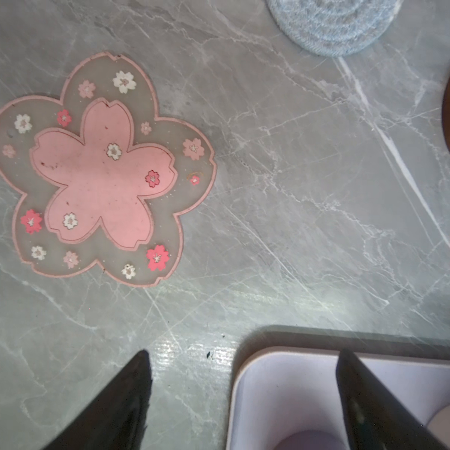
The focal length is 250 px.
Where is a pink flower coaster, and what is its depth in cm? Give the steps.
Location: (101, 163)
Edges: (13, 232), (197, 129)
Span in the image = sqrt((197 - 13)^2 + (232 - 129)^2) = 211 px
Real span: about 15.0 cm
Depth = focal length * real span / span in the image = 250 * 15.0 / 211 = 17.8 cm
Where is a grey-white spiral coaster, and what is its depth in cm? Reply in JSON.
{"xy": [332, 27], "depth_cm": 18.3}
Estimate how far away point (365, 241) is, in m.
0.20
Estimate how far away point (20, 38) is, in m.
0.17
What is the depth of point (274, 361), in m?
0.20
